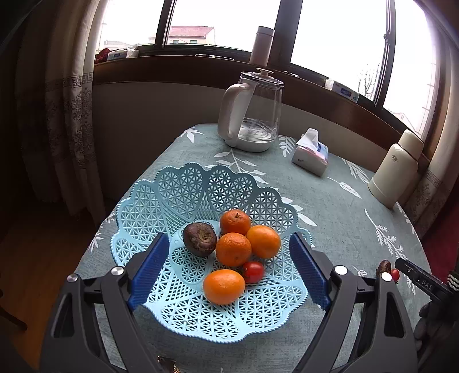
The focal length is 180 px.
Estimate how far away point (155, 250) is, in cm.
9.4
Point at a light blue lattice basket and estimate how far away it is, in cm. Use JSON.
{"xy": [184, 184], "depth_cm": 23.4}
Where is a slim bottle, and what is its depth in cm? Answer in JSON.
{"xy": [262, 46], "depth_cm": 46.0}
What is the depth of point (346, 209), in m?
0.326
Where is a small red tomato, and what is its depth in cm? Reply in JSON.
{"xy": [253, 271], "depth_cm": 17.4}
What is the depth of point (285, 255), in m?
0.197
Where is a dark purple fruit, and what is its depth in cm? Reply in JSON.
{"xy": [200, 239], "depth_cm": 18.7}
